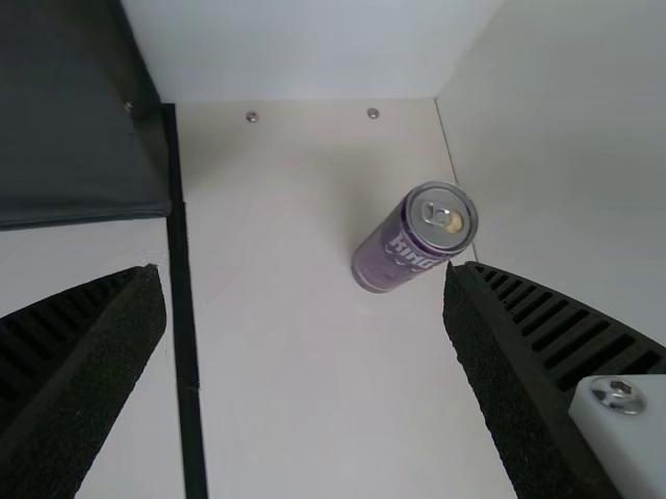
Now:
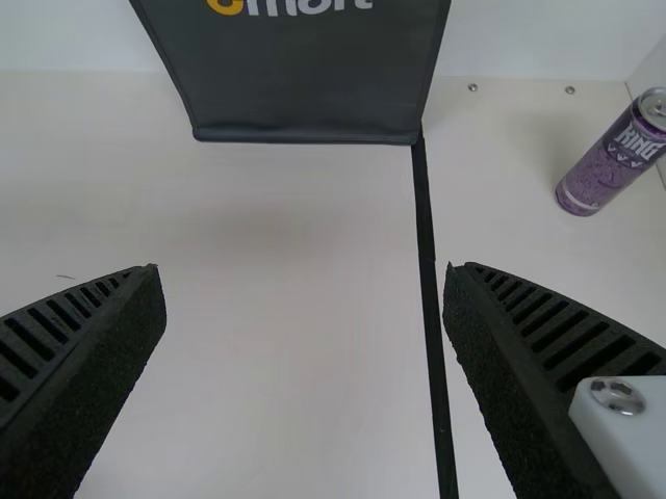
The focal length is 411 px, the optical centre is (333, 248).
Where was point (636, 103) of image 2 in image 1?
[404, 208]
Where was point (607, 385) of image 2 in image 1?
on the gripper
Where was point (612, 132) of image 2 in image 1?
[387, 230]
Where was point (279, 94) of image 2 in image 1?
out of view
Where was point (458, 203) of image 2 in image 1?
[229, 295]
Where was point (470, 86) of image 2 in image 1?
[249, 116]
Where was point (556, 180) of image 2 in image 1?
[353, 245]
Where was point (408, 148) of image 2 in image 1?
[162, 220]
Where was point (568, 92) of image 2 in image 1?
[371, 115]
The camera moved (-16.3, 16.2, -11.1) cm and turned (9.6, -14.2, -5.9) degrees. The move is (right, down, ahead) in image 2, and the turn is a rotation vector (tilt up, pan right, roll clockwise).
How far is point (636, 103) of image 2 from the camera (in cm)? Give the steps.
In image 1: (404, 208)
Lens distortion: small
With the camera's turn undone = (404, 208) rotated by (-9.6, 14.2, 5.9) degrees = (516, 291)
Disparity in y = 291 - 103 = 188 px
Pixels from centre = 291 - 248 = 43 px
Depth = (focal length · move down - pixels from centre · move ahead) / disparity = (411 · 16.2 - 43 · (-11.1)) / 188 = (6658.2 - (-477.3)) / 188 = 7135.5 / 188 = 38.0 cm
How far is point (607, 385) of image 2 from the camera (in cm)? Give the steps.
In image 1: it moves with the camera, so can't triangulate
Depth ≈ 6.3 cm
